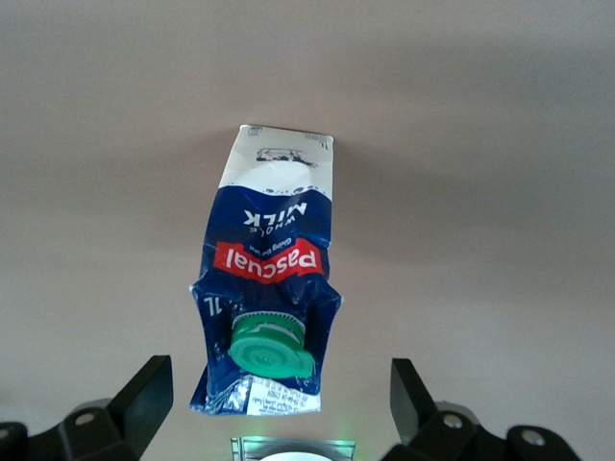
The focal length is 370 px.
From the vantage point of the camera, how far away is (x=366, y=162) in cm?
31.1

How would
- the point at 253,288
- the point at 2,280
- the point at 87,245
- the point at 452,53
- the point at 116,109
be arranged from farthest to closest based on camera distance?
the point at 2,280, the point at 87,245, the point at 116,109, the point at 452,53, the point at 253,288

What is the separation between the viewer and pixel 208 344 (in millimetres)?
153

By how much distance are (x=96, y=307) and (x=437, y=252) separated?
37.4 centimetres

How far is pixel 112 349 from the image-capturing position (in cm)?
45.6

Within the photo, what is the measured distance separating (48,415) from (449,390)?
58.2cm

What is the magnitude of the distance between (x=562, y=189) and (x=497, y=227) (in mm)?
61

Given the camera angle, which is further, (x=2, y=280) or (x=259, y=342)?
(x=2, y=280)

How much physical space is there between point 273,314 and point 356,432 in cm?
50.6

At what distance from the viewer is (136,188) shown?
12.91 inches

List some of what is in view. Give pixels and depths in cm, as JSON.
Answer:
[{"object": "carton", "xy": [269, 279], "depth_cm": 16.5}]

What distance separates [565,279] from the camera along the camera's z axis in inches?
14.92

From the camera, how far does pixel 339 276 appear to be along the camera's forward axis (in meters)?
0.380

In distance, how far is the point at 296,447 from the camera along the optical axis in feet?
1.942

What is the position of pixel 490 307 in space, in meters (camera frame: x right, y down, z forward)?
(0.198, 0.083, 0.405)

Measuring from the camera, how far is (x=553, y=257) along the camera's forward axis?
364 millimetres

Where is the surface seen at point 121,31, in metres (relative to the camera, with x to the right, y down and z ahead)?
(-0.131, -0.140, 0.257)

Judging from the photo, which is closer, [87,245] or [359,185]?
[359,185]
